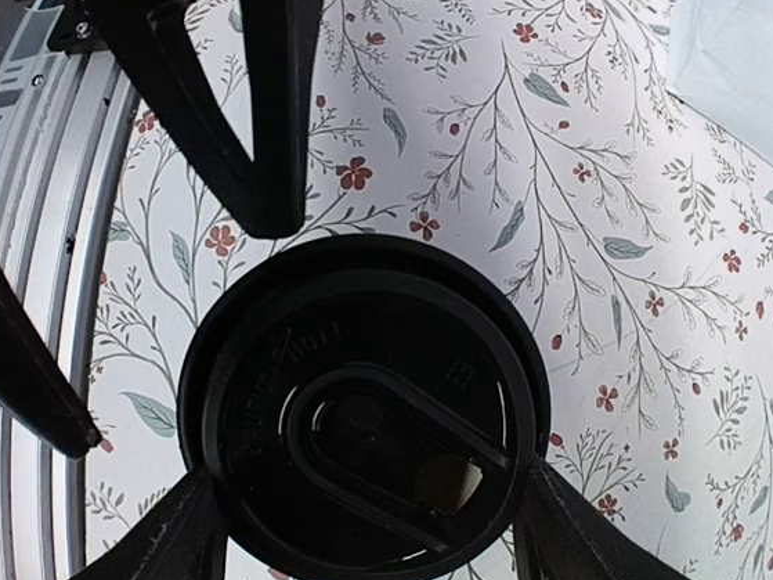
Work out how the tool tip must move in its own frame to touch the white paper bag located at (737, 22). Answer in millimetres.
Go 227 millimetres right, 126 millimetres up and 176 millimetres forward.
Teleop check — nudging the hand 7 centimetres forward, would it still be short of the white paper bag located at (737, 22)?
Yep.
